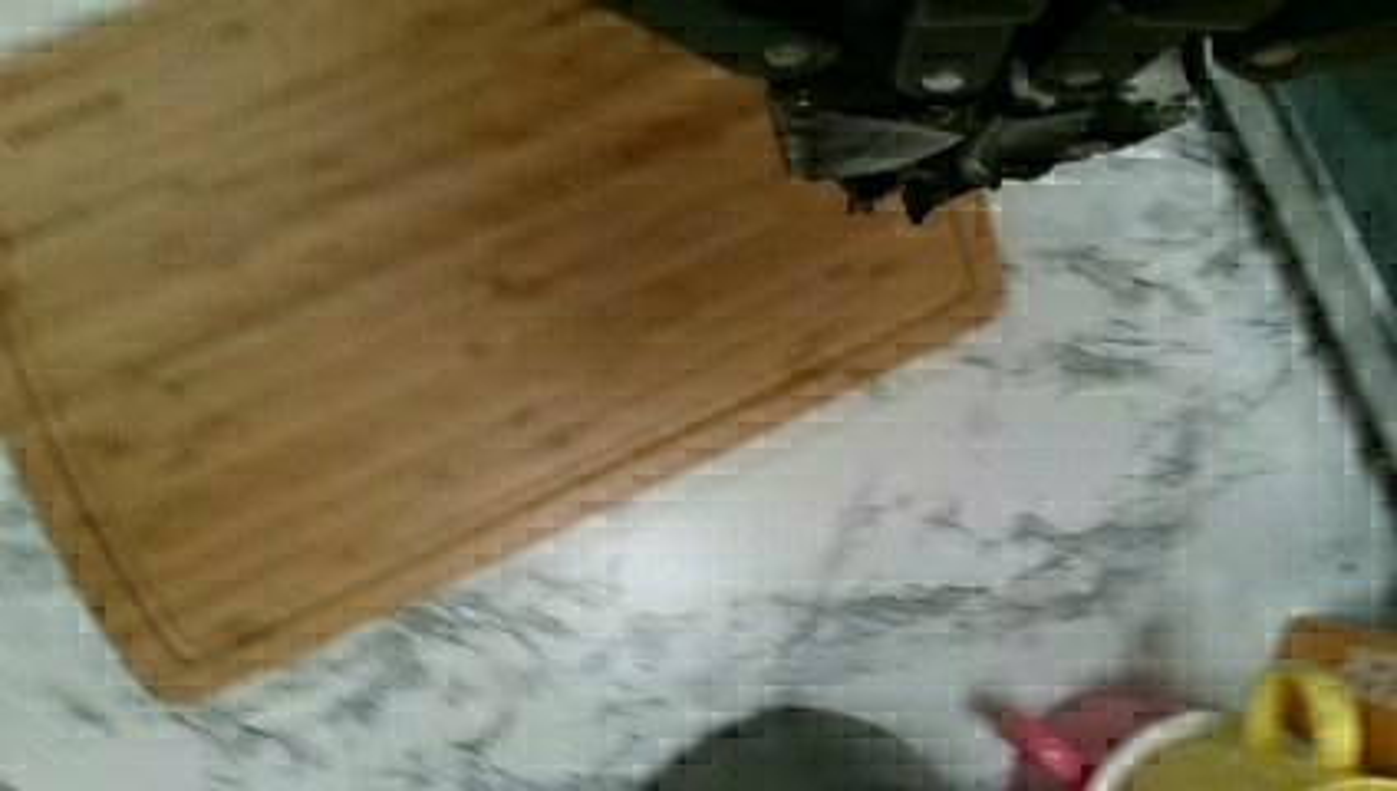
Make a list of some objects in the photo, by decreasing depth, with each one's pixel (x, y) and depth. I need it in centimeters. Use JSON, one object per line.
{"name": "wooden cutting board", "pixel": [317, 314], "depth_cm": 42.8}
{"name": "pink cup", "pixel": [1059, 749], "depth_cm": 39.3}

